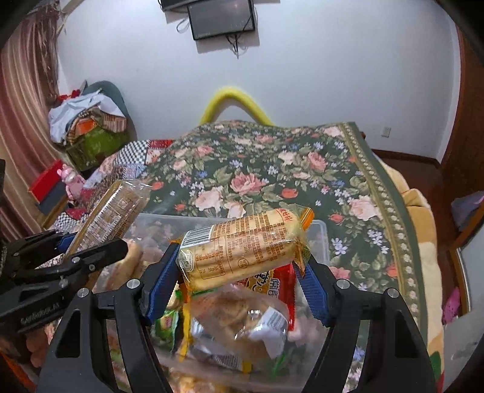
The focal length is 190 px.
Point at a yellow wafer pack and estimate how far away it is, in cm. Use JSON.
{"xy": [242, 251], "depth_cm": 9.7}
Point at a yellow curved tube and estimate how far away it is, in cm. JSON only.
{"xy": [231, 92], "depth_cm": 114.5}
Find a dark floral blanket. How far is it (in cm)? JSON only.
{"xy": [266, 169], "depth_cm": 37.7}
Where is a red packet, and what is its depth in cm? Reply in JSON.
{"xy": [275, 287], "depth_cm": 18.2}
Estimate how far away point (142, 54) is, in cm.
94.9
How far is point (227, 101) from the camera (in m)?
1.211
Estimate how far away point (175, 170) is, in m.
0.392
